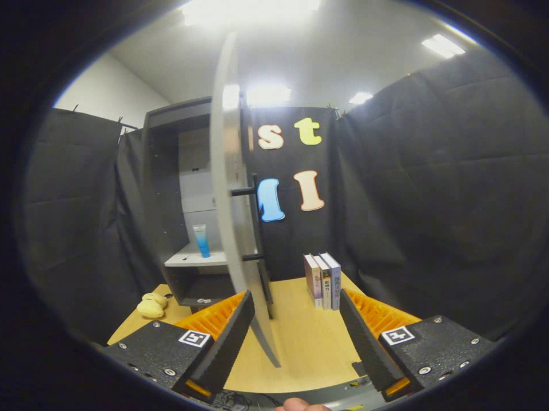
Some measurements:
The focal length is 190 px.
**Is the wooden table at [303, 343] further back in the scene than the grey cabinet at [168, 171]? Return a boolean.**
False

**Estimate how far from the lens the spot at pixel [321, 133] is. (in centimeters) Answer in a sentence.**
In camera coordinates, the spot at pixel [321, 133] has a depth of 117.5 centimeters.

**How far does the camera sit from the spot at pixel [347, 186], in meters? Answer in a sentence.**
The estimated depth of the spot at pixel [347, 186] from the camera is 1.104 meters.

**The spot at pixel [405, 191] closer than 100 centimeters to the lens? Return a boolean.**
True

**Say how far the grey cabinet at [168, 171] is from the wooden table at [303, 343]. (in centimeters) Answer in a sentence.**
The distance from the grey cabinet at [168, 171] to the wooden table at [303, 343] is 87.7 centimeters.

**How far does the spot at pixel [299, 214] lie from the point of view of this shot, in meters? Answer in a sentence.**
Along the camera's viewing axis, the spot at pixel [299, 214] is 1.157 meters out.

